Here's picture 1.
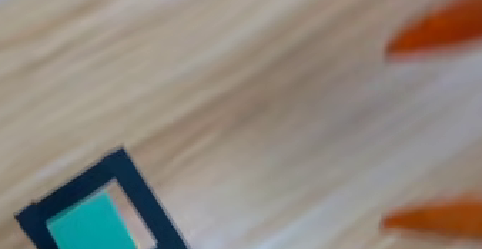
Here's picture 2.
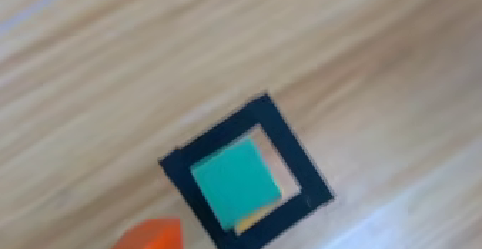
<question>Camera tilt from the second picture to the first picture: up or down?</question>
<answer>up</answer>
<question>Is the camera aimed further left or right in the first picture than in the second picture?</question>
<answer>right</answer>
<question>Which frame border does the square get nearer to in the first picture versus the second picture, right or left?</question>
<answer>left</answer>
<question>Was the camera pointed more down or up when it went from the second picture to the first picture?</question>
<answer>up</answer>
